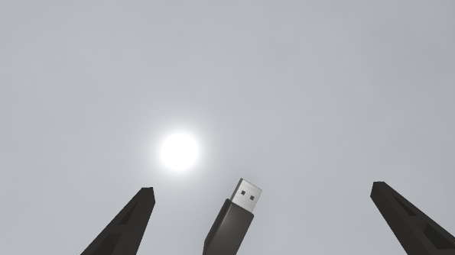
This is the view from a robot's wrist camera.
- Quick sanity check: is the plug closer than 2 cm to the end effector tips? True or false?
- false
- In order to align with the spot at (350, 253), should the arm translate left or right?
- right
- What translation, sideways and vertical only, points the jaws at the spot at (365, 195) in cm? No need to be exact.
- 7 cm right, 4 cm down
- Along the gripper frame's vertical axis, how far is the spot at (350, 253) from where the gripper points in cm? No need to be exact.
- 7 cm down
